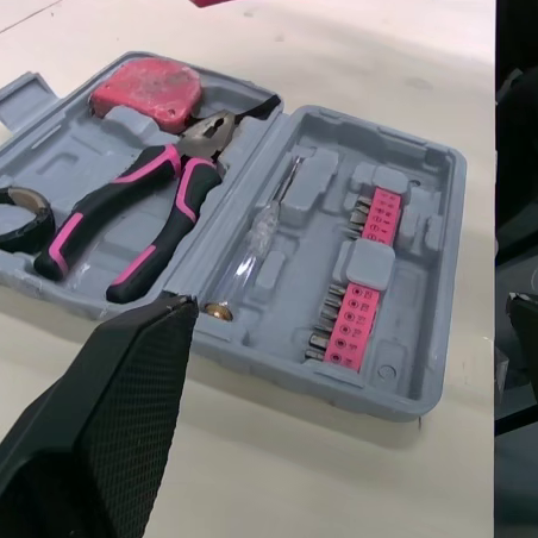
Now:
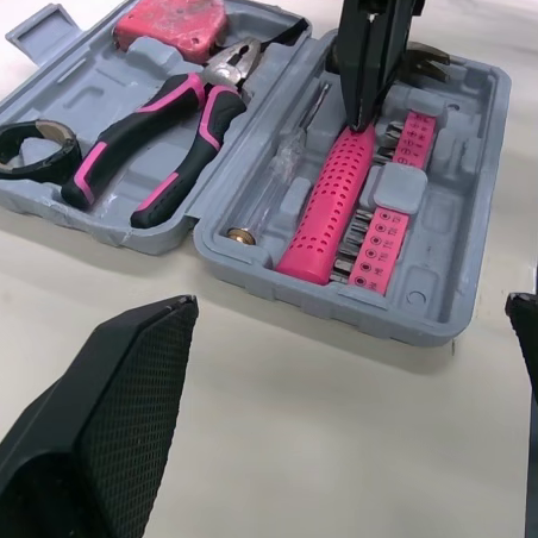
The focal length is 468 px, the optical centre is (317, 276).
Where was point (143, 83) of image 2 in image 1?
[119, 152]
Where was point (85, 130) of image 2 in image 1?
[58, 198]
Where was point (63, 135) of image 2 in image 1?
[37, 203]
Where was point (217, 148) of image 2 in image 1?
[193, 220]
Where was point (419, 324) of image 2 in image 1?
[393, 401]
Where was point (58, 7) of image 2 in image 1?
[36, 76]
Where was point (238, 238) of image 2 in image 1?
[216, 314]
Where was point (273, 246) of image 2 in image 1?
[249, 321]
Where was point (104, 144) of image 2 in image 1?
[80, 215]
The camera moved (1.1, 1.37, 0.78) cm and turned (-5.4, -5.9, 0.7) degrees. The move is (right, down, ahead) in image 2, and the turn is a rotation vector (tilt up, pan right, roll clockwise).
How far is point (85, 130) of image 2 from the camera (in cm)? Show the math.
In image 1: (58, 198)
Lens distortion: small
Without the rotation = (58, 198) rotated by (5.4, 5.9, -0.7) degrees = (112, 160)
Shift in y = 160 − 130 = 30 px
Pixels from centre = 160 − 276 = -116 px
Depth = (focal length × move down − pixels from centre × move ahead) ÷ shift = (468 × 1.37 − (-116) × 0.78) ÷ 30 = (641.16 − (-90.48)) ÷ 30 = 731.64 ÷ 30 = 24.4 cm
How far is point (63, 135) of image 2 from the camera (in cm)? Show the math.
In image 1: (37, 203)
Lens distortion: small
Without the rotation = (37, 203) rotated by (5.4, 5.9, -0.7) degrees = (93, 165)
Shift in x = 93 − 63 = 30 px
Pixels from centre = 93 − 317 = -224 px
Depth = (focal length × move right − pixels from centre × move ahead) ÷ shift = (468 × 1.1 − (-224) × 0.78) ÷ 30 = (514.8 − (-174.72)) ÷ 30 = 689.52 ÷ 30 = 23.0 cm
